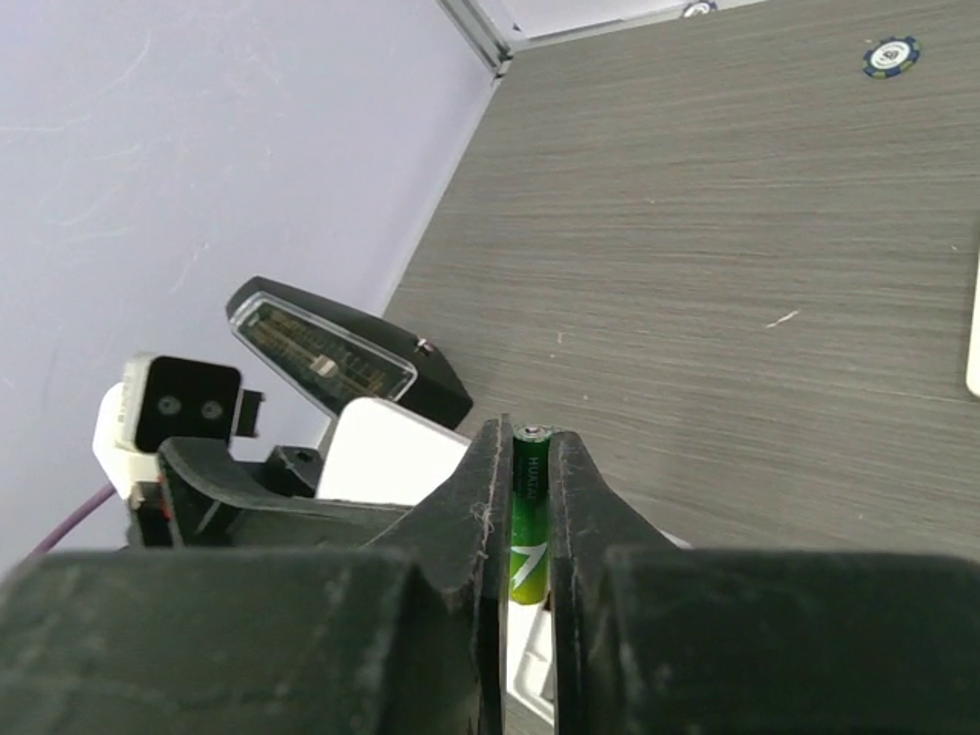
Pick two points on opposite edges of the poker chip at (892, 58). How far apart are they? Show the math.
Real span ≈ 3.8 cm
Endpoints: (864, 58), (917, 58)
Span in pixels = 917 − 864 = 53 px
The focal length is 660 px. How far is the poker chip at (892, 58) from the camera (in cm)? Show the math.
Distance from the camera = focal length × real span / span in pixels = 660 × 3.8 / 53 = 47.3 cm
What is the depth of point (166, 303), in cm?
62.1
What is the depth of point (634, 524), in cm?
9.1
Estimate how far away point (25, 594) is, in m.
0.033
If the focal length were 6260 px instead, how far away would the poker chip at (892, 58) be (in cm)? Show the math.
Distance from the camera = focal length × real span / span in pixels = 6260 × 3.8 / 53 = 448.8 cm
